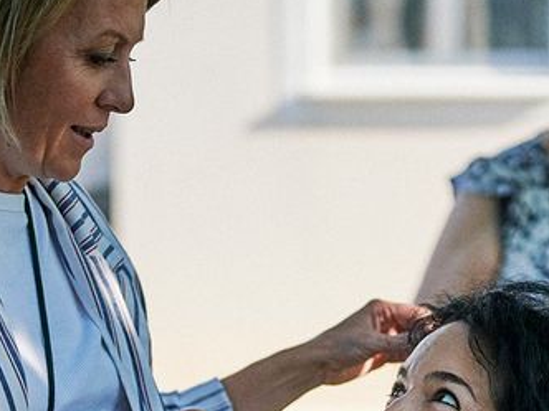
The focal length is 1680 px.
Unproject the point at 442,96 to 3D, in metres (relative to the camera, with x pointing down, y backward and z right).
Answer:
(-0.53, -8.13, 0.81)

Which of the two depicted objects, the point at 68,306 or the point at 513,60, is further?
the point at 513,60

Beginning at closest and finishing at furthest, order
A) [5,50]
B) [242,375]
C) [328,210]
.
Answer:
[5,50] → [242,375] → [328,210]

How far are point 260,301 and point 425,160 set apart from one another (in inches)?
41.9

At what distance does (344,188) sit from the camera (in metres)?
8.25

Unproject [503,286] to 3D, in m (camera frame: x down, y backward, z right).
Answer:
(0.11, -2.28, 0.31)

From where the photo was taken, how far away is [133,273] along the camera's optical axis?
2.29 meters

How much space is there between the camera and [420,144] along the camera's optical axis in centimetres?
820

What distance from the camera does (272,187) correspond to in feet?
27.2

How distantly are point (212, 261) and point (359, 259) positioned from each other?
2.39ft

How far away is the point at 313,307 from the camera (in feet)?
27.0

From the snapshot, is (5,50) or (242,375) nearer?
(5,50)

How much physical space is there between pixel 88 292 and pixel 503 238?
1426 mm

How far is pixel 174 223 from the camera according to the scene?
8.30 meters

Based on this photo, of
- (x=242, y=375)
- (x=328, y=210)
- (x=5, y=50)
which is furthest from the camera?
(x=328, y=210)

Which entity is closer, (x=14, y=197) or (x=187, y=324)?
(x=14, y=197)

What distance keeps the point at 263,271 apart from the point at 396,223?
2.27ft

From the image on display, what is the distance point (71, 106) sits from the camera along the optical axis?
1.97m

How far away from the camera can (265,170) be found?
27.3ft

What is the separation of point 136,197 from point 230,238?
507mm

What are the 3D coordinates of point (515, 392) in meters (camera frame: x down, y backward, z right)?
(0.23, -2.11, 0.30)

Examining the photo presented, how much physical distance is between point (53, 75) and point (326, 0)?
20.8 ft

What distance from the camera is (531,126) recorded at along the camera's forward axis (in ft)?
26.8
